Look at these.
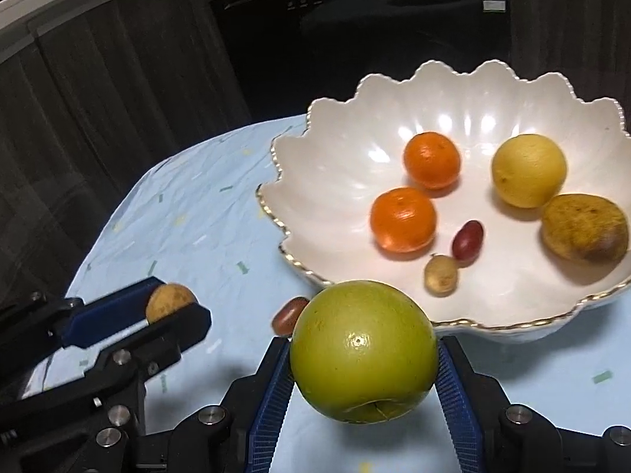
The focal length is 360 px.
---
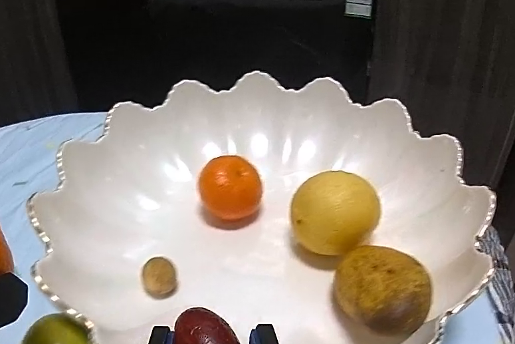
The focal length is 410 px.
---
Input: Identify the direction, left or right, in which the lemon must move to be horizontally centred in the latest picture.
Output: left
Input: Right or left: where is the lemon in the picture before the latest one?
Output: right
